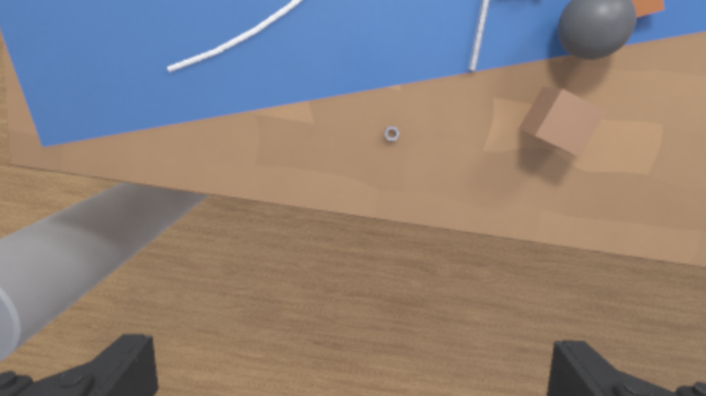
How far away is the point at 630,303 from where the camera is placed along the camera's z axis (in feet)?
3.401

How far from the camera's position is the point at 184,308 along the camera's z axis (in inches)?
42.44

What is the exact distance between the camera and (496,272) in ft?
3.361

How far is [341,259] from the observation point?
1028 mm

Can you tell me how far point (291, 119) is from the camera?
1.042ft

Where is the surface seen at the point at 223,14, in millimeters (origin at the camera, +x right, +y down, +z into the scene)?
(-89, -126, 298)

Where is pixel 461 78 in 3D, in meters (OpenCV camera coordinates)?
(0.076, -0.084, 0.306)

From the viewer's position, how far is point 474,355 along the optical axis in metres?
1.090

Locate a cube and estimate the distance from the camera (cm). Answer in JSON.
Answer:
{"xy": [563, 120], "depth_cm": 28.0}

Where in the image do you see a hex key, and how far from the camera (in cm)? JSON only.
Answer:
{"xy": [484, 3], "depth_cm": 28.7}

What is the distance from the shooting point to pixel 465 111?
0.312m

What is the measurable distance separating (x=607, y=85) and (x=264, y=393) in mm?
1098

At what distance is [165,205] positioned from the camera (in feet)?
1.997

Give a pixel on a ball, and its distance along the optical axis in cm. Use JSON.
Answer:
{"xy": [596, 22], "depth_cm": 25.5}
